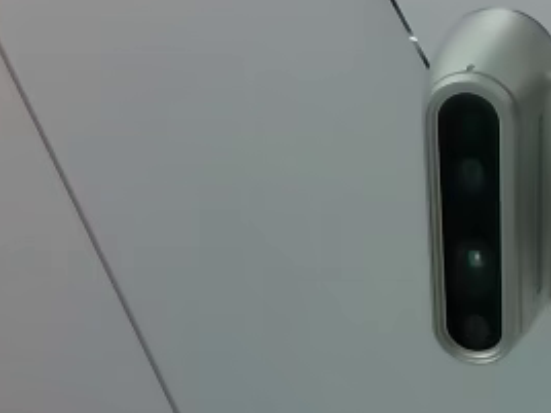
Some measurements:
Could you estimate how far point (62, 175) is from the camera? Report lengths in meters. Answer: 0.655 meters
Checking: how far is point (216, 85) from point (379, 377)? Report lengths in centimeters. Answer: 20.8 centimeters
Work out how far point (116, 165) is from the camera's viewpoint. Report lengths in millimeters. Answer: 689 millimeters
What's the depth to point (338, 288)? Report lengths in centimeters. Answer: 77.2 centimeters
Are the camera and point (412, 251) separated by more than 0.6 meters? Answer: Yes
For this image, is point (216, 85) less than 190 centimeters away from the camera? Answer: Yes
